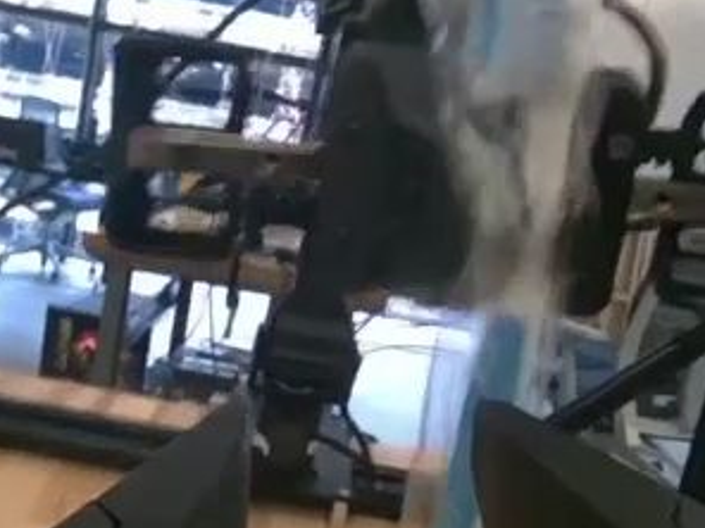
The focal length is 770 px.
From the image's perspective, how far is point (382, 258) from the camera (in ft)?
0.59

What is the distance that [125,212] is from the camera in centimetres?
20.6

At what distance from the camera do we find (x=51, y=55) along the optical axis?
13.889ft

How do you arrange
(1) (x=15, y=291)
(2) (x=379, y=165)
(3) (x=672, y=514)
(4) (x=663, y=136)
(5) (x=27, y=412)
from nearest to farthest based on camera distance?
(3) (x=672, y=514)
(2) (x=379, y=165)
(4) (x=663, y=136)
(5) (x=27, y=412)
(1) (x=15, y=291)

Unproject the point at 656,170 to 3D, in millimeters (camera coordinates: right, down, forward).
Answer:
(78, -24, 205)

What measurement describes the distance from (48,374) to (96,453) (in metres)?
1.84

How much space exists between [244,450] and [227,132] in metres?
0.13

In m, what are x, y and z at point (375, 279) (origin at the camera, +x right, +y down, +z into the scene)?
(0.005, 0.004, 0.180)

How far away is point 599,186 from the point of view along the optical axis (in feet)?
0.61

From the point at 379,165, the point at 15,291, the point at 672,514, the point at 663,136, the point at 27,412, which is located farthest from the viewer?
the point at 15,291

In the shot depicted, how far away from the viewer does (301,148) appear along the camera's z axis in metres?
0.19

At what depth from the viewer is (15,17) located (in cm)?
420.7

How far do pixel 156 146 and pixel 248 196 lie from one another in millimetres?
27

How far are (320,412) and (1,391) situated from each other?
12.32 inches

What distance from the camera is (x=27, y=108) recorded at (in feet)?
14.02

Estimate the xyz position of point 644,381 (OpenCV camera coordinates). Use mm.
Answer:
(235, 96, 637)

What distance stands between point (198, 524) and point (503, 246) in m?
0.07

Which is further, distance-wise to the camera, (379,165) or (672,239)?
(672,239)

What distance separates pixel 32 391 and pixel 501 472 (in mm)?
720

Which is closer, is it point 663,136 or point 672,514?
point 672,514

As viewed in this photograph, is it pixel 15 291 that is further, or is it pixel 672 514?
pixel 15 291

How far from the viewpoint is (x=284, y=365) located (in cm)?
61.4

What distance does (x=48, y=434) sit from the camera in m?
0.64
